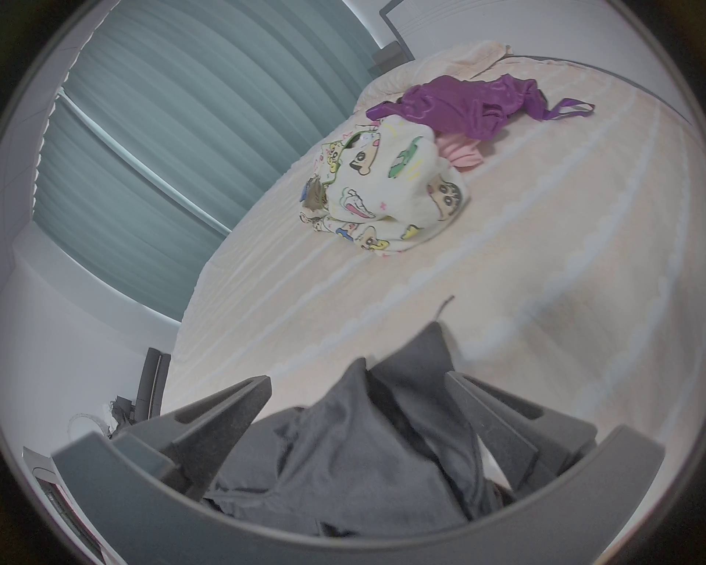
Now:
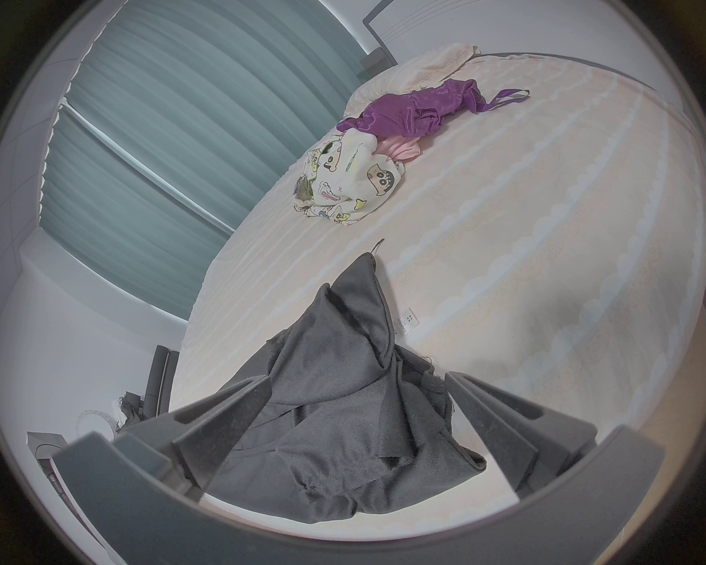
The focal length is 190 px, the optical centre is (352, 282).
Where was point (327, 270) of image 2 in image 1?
[356, 328]
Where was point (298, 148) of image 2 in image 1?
[301, 144]
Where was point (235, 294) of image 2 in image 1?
[226, 318]
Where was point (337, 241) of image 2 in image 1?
[368, 281]
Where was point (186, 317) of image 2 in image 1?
[179, 318]
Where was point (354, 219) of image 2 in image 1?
[395, 249]
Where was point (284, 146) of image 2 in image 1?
[286, 141]
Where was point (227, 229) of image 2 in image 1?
[223, 229]
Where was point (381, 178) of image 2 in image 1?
[444, 194]
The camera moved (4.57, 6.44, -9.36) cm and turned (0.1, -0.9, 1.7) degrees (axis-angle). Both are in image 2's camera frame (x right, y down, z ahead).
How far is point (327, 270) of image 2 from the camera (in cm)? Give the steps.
In image 1: (356, 328)
Lens distortion: small
Without the rotation = (356, 328) rotated by (-0.1, 0.9, -1.7) degrees = (360, 328)
Disparity in y = 328 - 270 = 58 px
Pixels from centre = 328 - 282 = 46 px
Depth = (focal length * move down - pixels from centre * move ahead) / disparity = (190 * 6.44 - 46 * (-9.36)) / 58 = (1223.6 - (-430.56)) / 58 = 1654.16 / 58 = 28.5 cm
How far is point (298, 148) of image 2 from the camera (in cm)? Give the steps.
In image 1: (301, 144)
Lens distortion: too large to triangulate
Estimated depth: about 125.7 cm
